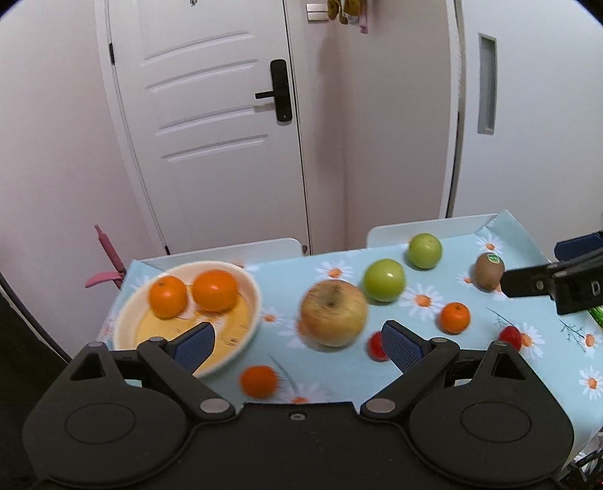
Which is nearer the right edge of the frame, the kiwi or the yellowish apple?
The kiwi.
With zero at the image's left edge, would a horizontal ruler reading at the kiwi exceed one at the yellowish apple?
Yes.
